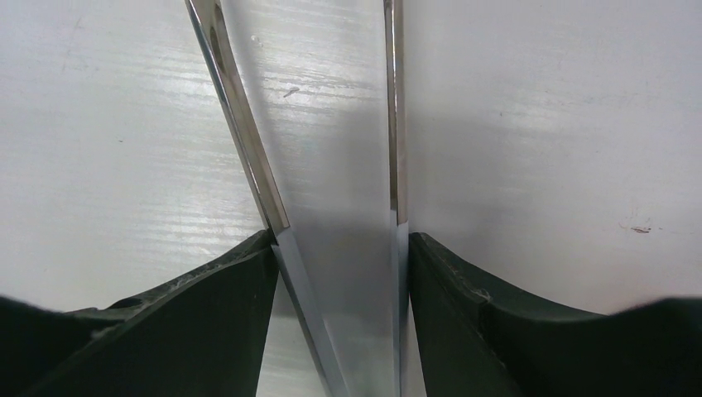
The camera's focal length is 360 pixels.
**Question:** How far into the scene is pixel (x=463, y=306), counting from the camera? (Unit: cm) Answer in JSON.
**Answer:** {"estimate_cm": 8.1}

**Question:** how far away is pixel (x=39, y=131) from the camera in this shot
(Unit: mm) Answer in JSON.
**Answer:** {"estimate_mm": 145}

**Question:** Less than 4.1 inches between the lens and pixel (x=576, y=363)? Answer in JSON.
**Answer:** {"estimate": true}

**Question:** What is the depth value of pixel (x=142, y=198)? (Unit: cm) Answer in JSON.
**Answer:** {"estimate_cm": 14.9}

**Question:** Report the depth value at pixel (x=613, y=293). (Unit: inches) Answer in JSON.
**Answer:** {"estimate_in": 6.0}

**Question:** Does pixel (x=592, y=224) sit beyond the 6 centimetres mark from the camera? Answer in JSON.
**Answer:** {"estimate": true}

